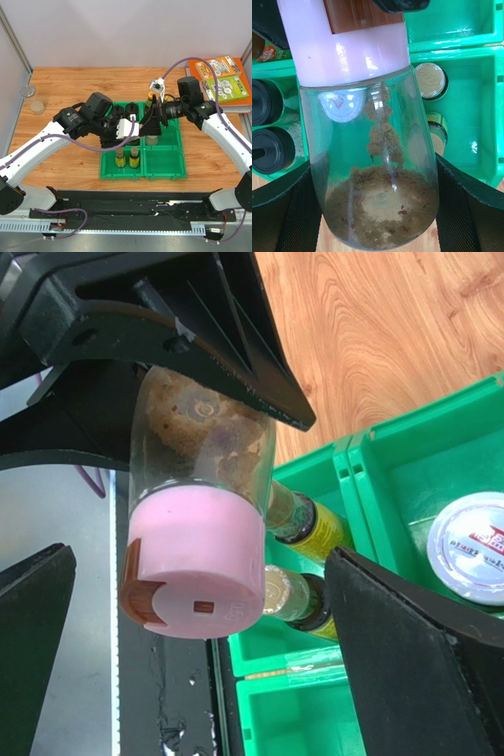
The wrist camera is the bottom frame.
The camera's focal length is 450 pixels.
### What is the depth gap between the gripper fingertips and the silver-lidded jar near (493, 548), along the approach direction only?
5.3 cm

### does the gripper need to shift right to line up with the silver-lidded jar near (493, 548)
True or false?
True

